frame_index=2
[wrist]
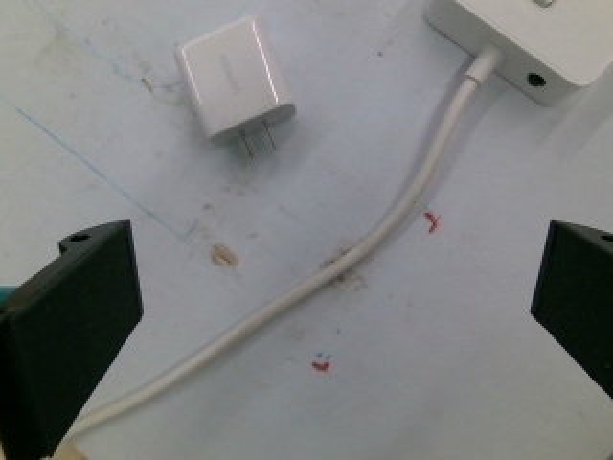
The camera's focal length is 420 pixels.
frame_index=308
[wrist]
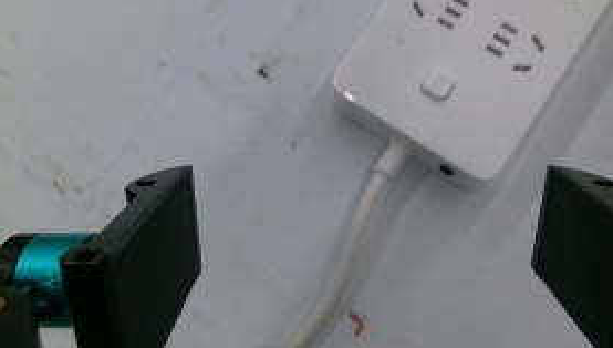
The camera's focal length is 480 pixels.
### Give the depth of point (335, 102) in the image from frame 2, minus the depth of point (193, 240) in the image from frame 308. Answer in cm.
11.0 cm

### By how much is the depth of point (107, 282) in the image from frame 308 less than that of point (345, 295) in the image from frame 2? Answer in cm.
15.2 cm

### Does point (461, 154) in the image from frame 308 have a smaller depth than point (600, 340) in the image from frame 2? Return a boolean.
false

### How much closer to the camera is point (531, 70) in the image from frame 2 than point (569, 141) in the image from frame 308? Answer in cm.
3.0 cm

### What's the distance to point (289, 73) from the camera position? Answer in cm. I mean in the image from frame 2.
22.7 cm

